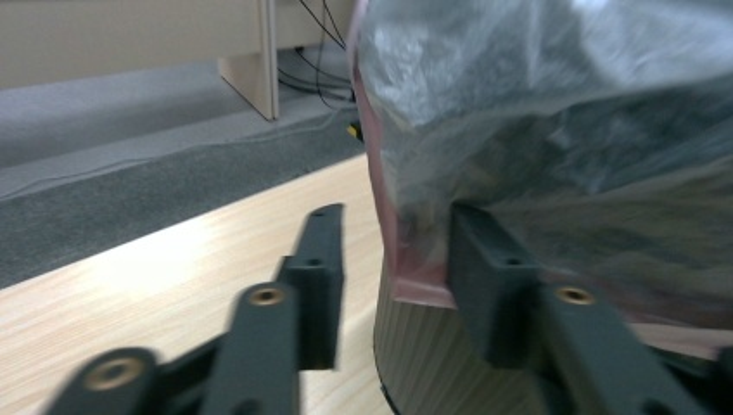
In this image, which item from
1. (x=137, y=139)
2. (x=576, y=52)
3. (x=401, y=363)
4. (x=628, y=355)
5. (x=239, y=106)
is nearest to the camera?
(x=628, y=355)

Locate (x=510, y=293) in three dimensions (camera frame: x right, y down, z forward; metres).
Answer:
(0.028, 0.017, 0.074)

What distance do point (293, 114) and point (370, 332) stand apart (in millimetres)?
1653

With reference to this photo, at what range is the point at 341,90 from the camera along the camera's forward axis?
2.046 meters

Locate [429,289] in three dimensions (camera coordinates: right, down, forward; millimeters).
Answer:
(20, 26, 117)

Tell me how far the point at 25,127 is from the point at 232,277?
1.772m

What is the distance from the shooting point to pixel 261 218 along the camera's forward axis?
1.334 feet

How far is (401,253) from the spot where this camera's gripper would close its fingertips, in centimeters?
0.7

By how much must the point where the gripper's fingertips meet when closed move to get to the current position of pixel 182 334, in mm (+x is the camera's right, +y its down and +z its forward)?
(-158, 95, 189)

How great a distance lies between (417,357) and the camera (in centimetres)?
22.0

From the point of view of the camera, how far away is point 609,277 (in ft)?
0.302

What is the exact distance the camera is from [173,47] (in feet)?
4.399

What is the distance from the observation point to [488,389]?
6.93 inches

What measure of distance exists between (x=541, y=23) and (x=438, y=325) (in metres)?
0.147

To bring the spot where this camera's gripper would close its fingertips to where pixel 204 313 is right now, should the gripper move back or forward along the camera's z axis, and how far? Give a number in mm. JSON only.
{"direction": "forward", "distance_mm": 204}

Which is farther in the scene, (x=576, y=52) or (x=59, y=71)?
(x=59, y=71)

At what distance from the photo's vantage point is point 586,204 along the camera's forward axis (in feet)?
0.337

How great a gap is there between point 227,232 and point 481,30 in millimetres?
355

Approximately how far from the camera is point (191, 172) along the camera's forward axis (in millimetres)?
1430

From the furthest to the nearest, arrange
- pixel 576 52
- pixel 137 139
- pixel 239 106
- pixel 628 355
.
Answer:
pixel 239 106 → pixel 137 139 → pixel 576 52 → pixel 628 355

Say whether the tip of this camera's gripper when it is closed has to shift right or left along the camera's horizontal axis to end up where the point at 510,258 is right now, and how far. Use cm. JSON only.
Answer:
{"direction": "right", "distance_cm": 2.0}

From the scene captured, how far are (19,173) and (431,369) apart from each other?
5.549 feet

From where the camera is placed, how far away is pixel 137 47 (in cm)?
126.7

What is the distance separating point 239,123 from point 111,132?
51.7 centimetres

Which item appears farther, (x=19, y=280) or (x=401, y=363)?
(x=19, y=280)

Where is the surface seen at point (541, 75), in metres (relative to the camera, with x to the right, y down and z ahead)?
(0.036, -0.028, 0.077)
